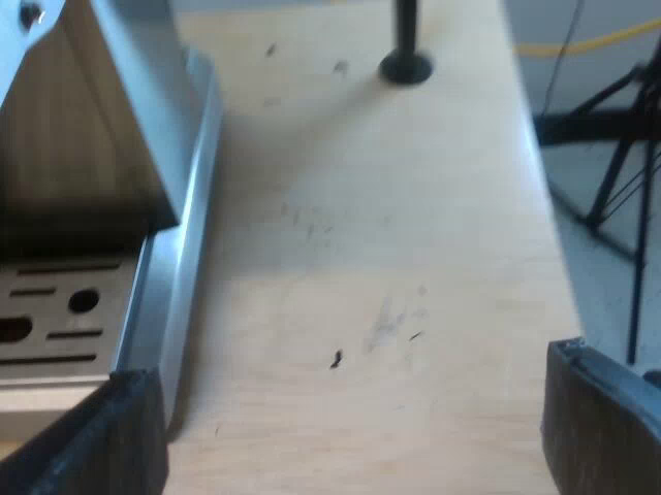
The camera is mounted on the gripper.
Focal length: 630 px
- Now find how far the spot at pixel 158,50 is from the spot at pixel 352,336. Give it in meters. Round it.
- Roughly 0.23 m
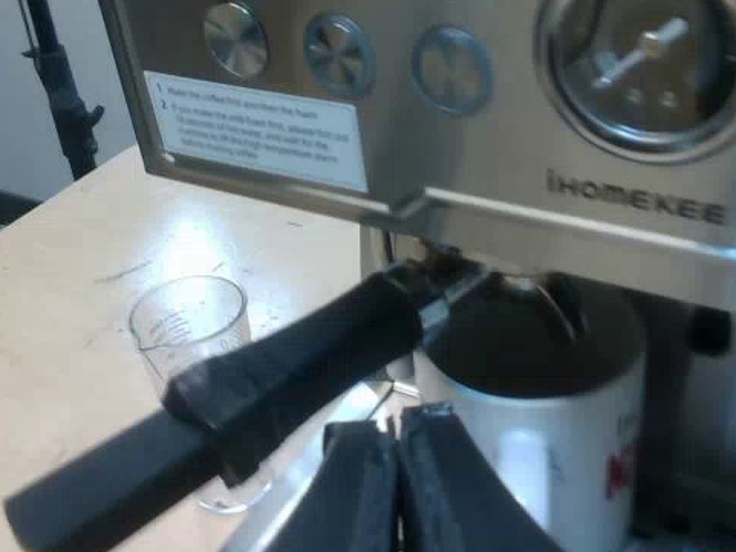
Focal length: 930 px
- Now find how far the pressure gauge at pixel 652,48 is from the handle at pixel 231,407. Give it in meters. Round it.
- Roughly 0.13 m
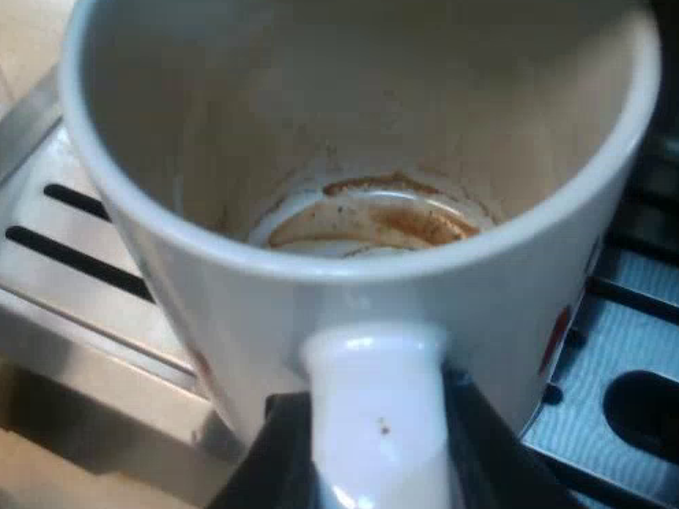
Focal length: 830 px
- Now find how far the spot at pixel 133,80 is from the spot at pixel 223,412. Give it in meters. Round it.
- Roughly 0.07 m
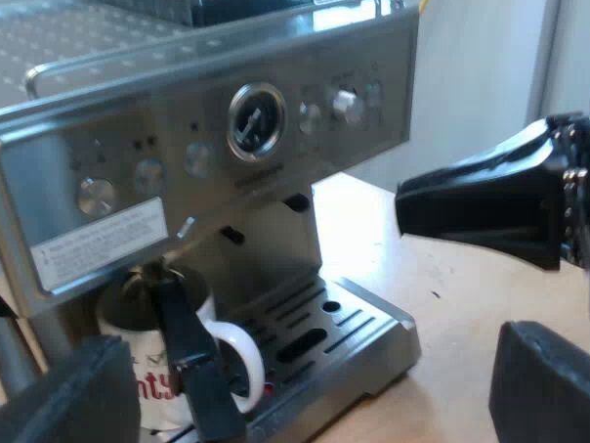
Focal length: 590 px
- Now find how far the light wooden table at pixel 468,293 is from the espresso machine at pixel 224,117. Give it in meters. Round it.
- Roughly 0.43 m
